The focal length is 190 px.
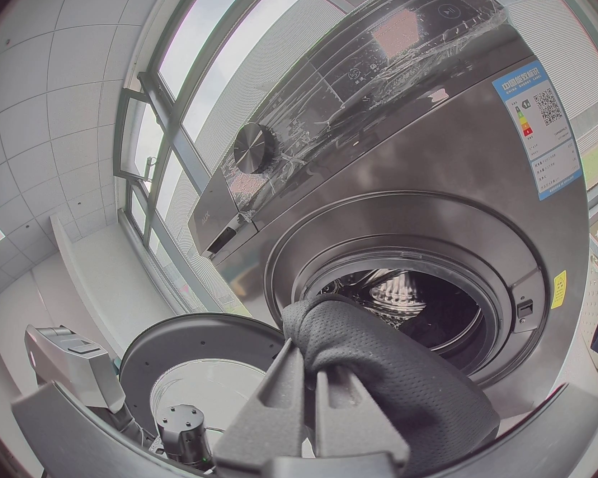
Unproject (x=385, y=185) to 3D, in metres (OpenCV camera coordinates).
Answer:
(0.080, -0.050, 0.160)

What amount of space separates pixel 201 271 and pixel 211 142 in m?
1.708

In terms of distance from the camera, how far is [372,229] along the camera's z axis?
0.633ft

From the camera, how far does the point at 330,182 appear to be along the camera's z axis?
184mm

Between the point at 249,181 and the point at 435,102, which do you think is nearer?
the point at 435,102

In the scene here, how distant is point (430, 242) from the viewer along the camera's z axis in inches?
6.55

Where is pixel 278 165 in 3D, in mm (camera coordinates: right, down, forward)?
(-23, -81, 196)

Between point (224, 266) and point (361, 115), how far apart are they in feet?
1.177

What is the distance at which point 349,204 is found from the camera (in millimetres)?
187

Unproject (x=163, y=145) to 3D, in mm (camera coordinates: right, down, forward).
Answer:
(-1395, -951, 1536)

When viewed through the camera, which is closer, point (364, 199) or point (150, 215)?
point (364, 199)

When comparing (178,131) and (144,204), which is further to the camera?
(144,204)

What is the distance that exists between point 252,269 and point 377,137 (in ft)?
0.918

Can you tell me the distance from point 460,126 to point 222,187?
29.7 centimetres

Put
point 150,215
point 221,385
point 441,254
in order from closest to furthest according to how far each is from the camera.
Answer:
point 441,254 < point 221,385 < point 150,215

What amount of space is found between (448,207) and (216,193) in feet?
1.018

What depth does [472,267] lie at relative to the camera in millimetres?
151

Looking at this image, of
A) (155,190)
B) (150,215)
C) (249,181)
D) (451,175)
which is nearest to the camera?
(451,175)

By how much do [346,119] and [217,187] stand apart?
21.8 centimetres

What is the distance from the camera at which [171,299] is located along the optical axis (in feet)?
9.850

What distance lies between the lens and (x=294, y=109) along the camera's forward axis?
6.48 inches

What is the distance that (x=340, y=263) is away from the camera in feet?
0.748

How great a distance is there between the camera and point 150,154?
1736mm
